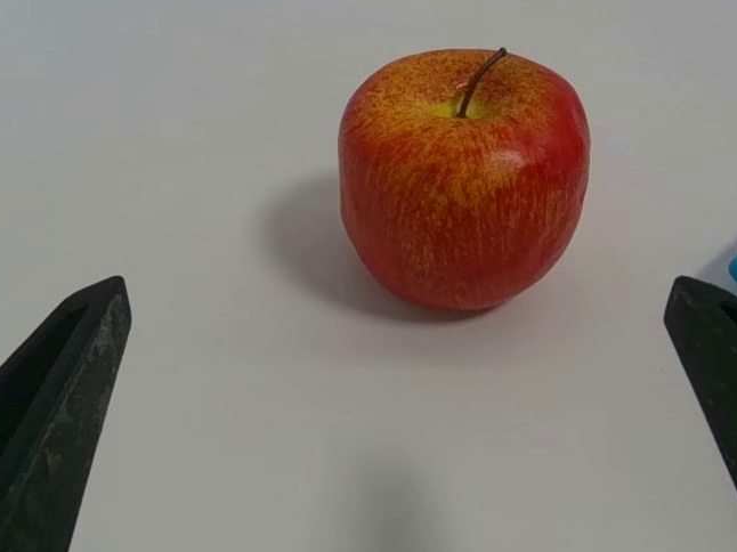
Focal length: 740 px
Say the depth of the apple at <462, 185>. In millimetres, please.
Close to 197 mm.
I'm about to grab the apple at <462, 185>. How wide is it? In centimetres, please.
It's about 7 cm across.
